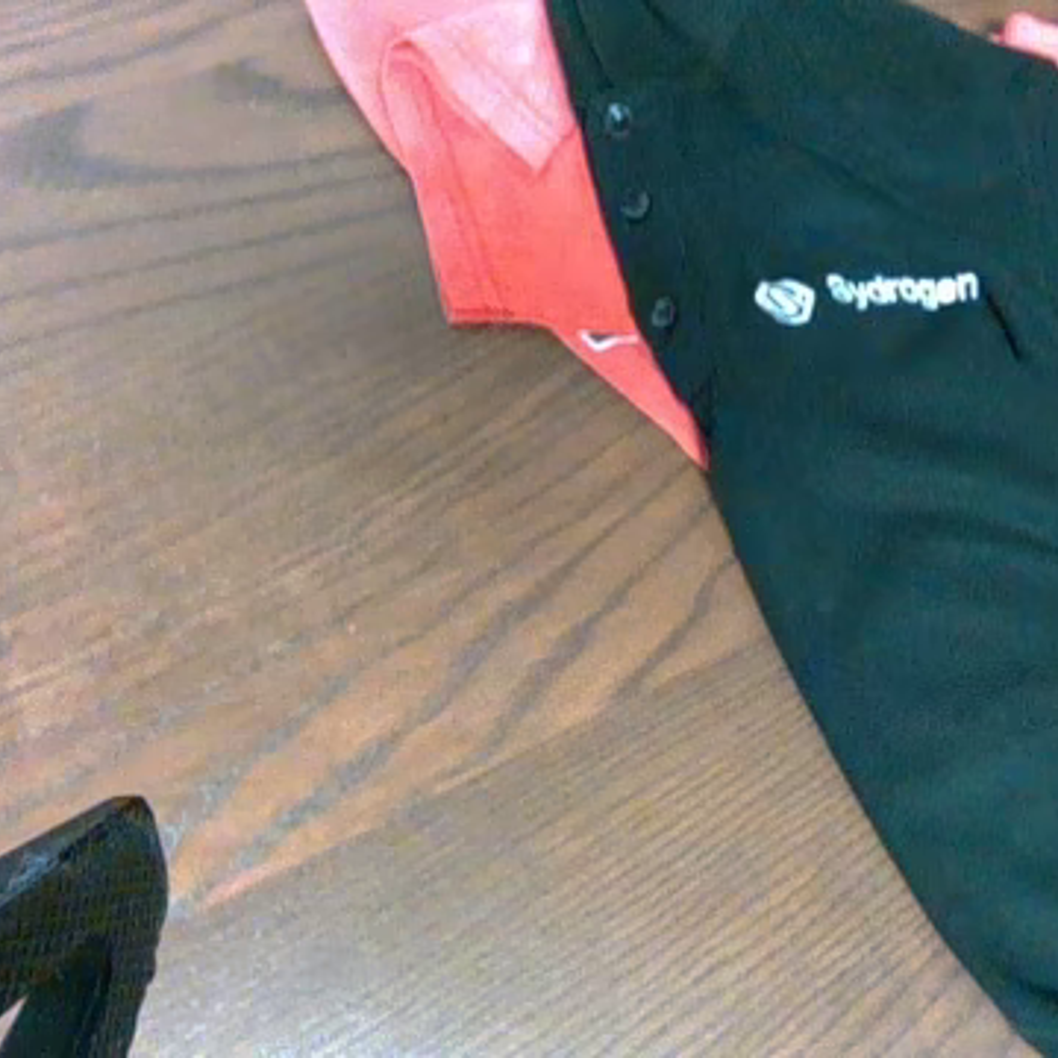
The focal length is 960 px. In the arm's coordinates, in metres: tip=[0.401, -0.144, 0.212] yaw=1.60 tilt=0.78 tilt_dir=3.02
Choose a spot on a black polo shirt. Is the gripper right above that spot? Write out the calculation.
Black polo shirt: pixel (997, 342)
Where the gripper would land: (521, 867)
Offset right in the image ≈ 0.168 m
Offset up in the image ≈ 0.185 m
Image right, in the arm's axes = (cos(yaw), sin(yaw)) = (cos(1.60), sin(1.60)) = (-0.029, 1.000)
Image up, in the arm's axes = (-sin(yaw), cos(yaw)) = (-1.000, -0.029)
Move = offset right × image right + offset up × image up = 0.168 × (-0.029, 1.000) + 0.185 × (-1.000, -0.029) = (-0.190, 0.163) m
New position = tip + move = (0.401, -0.144) + (-0.190, 0.163) = (0.211, 0.019) m
Distance to move = √((-0.190)² + 0.163²) = 0.250 m
Lined up (within 0.02 m)? 0.250 ≥ 0.02, so no
